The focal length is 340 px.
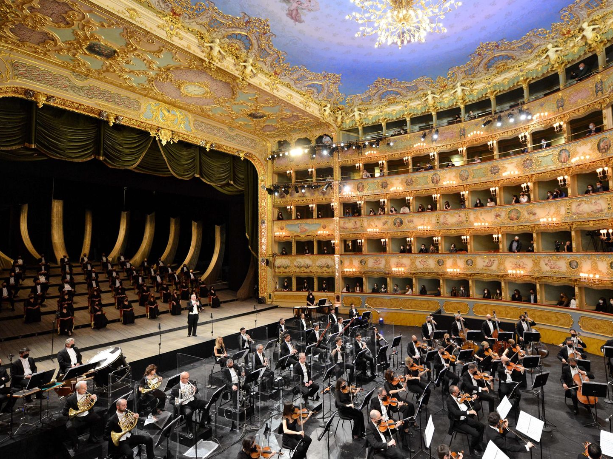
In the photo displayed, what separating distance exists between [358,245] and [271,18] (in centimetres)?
1358

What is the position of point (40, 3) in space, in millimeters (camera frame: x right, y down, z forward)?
(-7763, -6691, 10974)

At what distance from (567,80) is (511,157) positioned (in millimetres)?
4269

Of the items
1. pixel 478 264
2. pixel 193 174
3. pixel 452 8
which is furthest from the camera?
pixel 193 174

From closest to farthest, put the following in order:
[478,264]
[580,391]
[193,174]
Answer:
[580,391] → [478,264] → [193,174]

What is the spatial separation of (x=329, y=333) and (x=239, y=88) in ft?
38.2

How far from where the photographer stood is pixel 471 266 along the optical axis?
1658 centimetres

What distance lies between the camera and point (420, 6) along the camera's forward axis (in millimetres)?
11929

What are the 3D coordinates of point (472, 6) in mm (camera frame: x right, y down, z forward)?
(6251, -8383, 12309)

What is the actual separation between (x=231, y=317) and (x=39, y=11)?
1392cm

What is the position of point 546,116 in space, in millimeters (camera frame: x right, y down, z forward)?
(10899, -5123, 14549)

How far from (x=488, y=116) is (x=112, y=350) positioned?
60.0ft

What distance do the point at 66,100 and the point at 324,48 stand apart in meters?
10.7

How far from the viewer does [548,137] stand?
16.0 meters

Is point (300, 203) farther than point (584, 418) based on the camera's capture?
Yes

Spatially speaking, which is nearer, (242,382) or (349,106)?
(242,382)

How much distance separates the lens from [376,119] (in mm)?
20649

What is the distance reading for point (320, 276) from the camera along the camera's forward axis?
22045 millimetres

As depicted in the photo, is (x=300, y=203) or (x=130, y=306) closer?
(x=130, y=306)

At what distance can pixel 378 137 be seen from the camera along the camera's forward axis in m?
20.7

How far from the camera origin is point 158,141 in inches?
703

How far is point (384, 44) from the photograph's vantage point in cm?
1453

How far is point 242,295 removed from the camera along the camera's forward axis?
23717 mm
